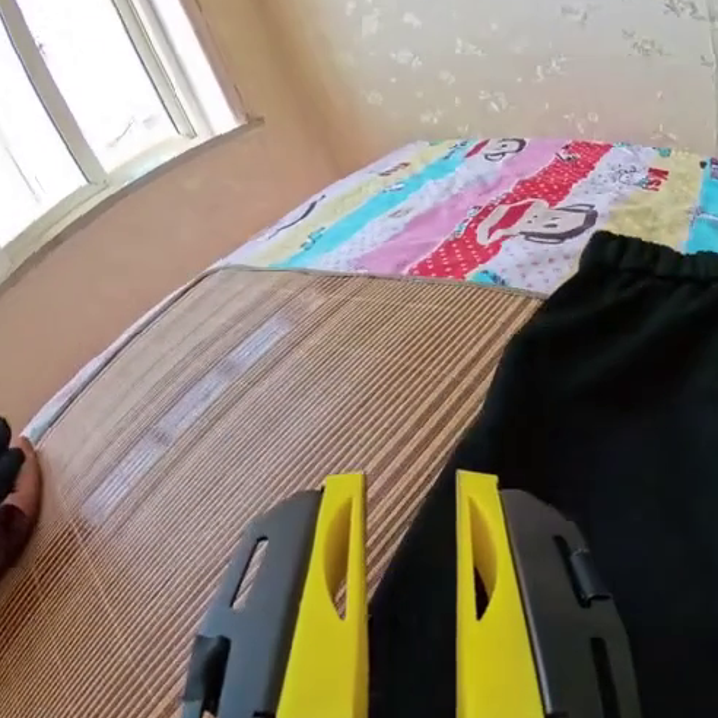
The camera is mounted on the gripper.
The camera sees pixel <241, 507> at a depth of three hundred thirty-six millimetres.
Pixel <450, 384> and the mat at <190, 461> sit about two hundred eighty-two millimetres from each other.
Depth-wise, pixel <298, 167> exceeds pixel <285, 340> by nine hundred fifty millimetres.
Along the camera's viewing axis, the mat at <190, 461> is four hundred seventeen millimetres out.
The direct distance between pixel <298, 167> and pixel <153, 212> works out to five hundred twenty-seven millimetres.
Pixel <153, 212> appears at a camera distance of one thousand two hundred forty-eight millimetres.
